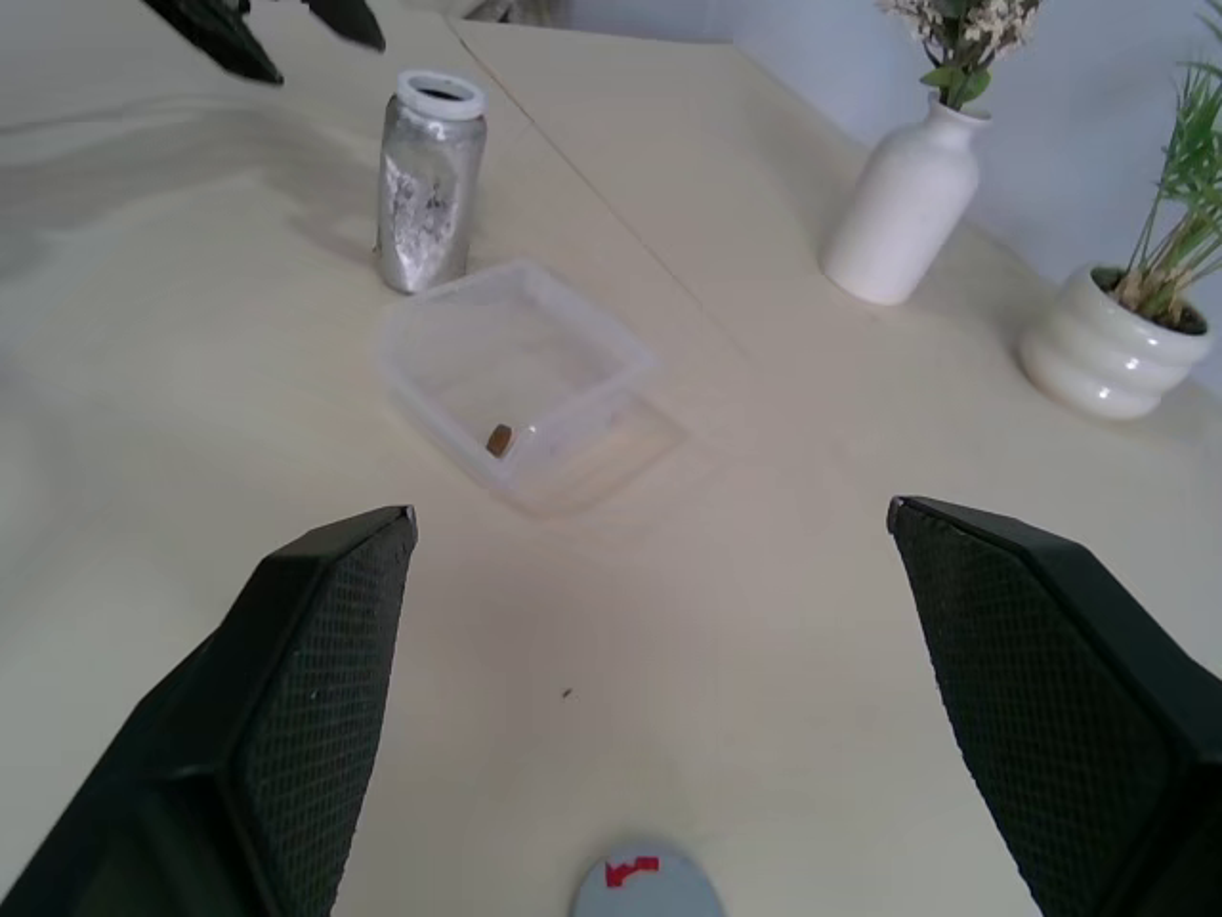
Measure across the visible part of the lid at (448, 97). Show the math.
Physical size ≈ 4.2 cm
Edge pixels: (397, 86), (485, 106)
Apparent size = sqrt((485 - 397)^2 + (106 - 86)^2) = 90 px
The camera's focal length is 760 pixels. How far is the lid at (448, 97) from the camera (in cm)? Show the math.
Depth = focal length * physical size / apparent size = 760 * 4.2 / 90 = 35.5 cm
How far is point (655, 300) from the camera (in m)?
0.50
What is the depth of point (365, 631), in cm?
8.2
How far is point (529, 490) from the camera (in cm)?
35.3
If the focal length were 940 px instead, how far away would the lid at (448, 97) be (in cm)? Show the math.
Depth = focal length * physical size / apparent size = 940 * 4.2 / 90 = 43.9 cm
